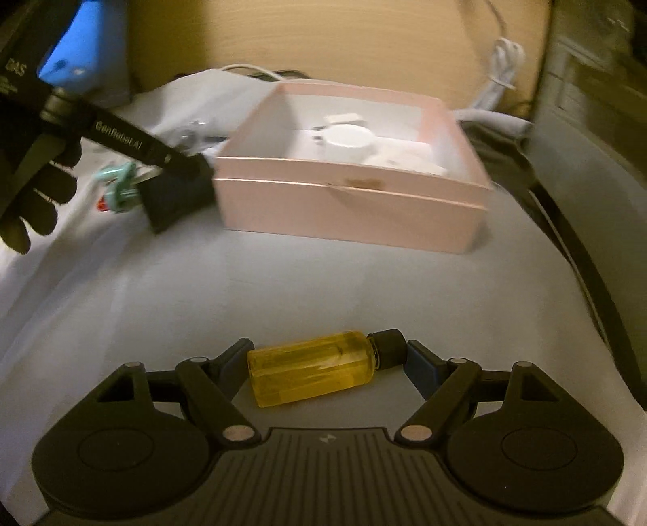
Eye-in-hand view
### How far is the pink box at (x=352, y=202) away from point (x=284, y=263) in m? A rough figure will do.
0.06 m

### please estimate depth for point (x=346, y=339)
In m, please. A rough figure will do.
0.13 m

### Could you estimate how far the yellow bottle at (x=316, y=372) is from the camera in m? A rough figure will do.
0.12 m

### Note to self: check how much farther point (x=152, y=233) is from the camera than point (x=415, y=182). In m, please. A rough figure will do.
0.04 m

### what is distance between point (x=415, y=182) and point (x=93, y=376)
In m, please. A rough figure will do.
0.25 m

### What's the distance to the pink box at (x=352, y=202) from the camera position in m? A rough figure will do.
0.20 m

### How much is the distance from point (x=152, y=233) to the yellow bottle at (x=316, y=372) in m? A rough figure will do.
0.20 m

